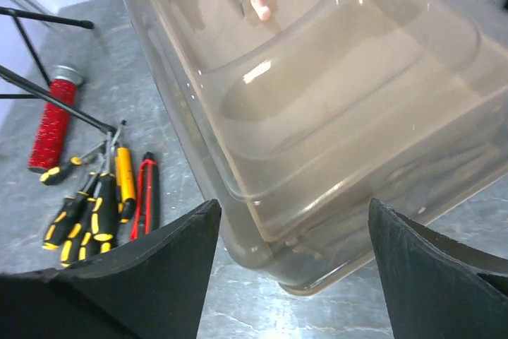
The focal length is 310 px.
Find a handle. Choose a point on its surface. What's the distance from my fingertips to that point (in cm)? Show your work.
Where the fingertips would meet: at (293, 206), depth ≈ 14.9 cm
Handle: at (53, 176), depth ≈ 52.2 cm
Ahead = object depth - fingertip depth = 52.2 - 14.9 = 37.3 cm
Right of the fingertips ≈ -41.8 cm
Down from the fingertips ≈ -0.7 cm
Total distance = √(ahead² + right² + down²) = √(37.3² + (-41.8)² + (-0.7)²) = 56.0 cm
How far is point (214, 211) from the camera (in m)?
0.137
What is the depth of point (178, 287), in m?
0.097
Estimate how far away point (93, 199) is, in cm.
45.9
